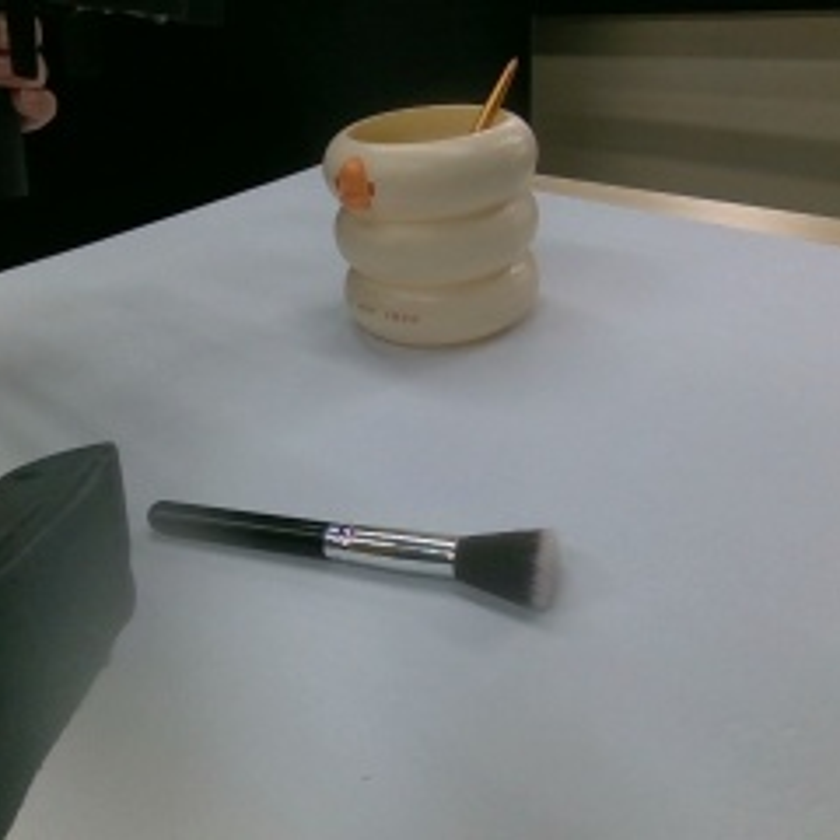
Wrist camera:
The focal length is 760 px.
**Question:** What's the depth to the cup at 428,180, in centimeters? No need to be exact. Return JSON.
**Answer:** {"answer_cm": 33}

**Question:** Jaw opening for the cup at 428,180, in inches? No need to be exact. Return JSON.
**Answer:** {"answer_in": 4}

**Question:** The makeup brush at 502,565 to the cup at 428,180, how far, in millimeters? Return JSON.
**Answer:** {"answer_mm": 179}

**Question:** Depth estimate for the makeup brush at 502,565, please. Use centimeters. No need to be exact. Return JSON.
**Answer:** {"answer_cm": 23}

